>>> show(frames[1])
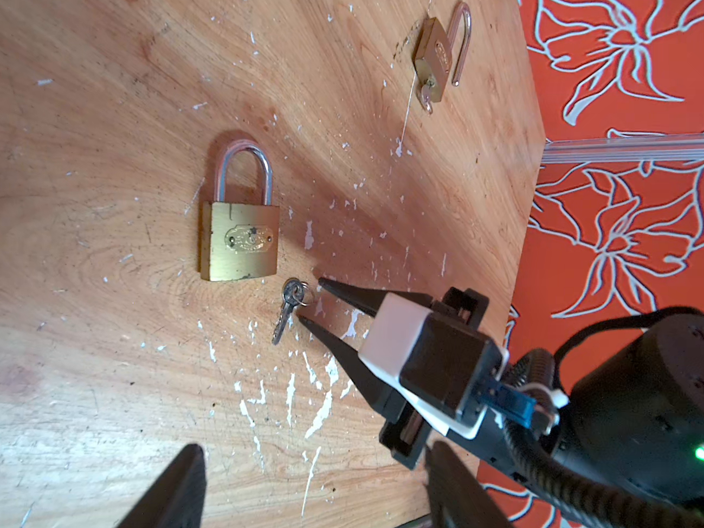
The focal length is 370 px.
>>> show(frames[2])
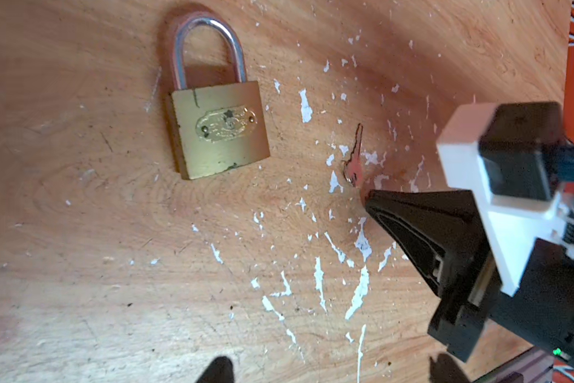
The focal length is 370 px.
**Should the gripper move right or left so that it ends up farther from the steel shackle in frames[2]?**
Right

